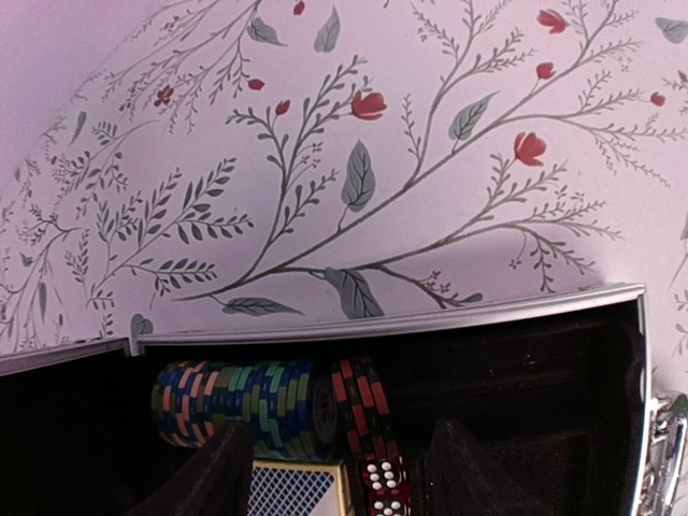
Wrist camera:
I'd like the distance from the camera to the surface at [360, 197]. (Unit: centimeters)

15.5 cm or so.

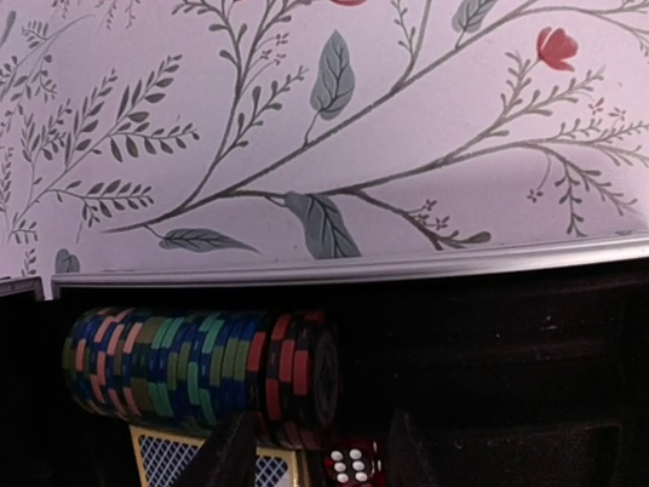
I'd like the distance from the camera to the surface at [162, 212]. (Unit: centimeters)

14.9 cm or so.

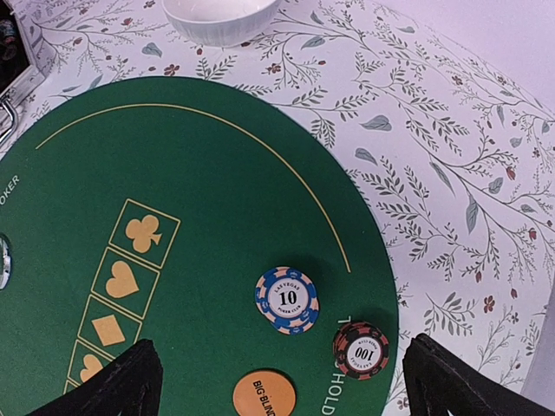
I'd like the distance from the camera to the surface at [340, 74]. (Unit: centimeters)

27.8 cm or so.

